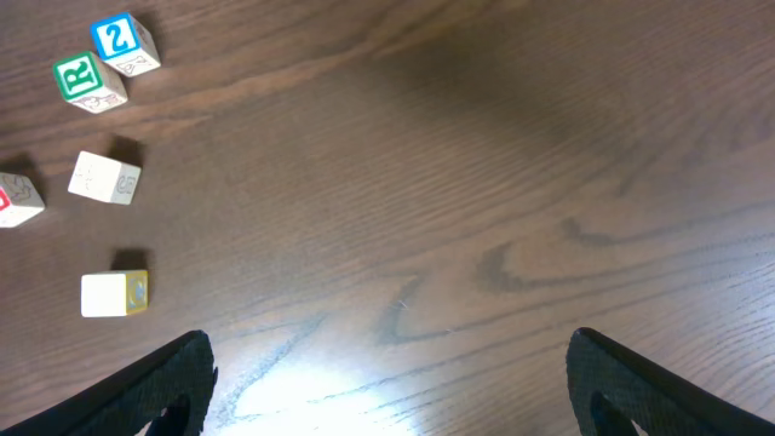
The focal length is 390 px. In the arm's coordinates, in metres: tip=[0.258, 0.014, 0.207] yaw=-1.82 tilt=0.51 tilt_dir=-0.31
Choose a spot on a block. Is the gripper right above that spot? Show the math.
Block: pixel (90, 84)
Going straight down, the gripper lands at: (374, 283)
Offset right in the image ≈ -0.209 m
Offset up in the image ≈ 0.145 m
Image right, in the arm's axes = (cos(yaw), sin(yaw)) = (cos(-1.82), sin(-1.82)) = (-0.247, -0.969)
Image up, in the arm's axes = (-sin(yaw), cos(yaw)) = (0.969, -0.247)
Move = offset right * image right + offset up * image up = -0.209 * (-0.247, -0.969) + 0.145 * (0.969, -0.247) = (0.192, 0.167) m
Goal = tip + move = (0.258, 0.014) + (0.192, 0.167) = (0.450, 0.181) m
Length of the move = sqrt(0.192^2 + 0.167^2) = 0.254 m
Lined up (within 0.02 m)? 0.254 >= 0.02, so no
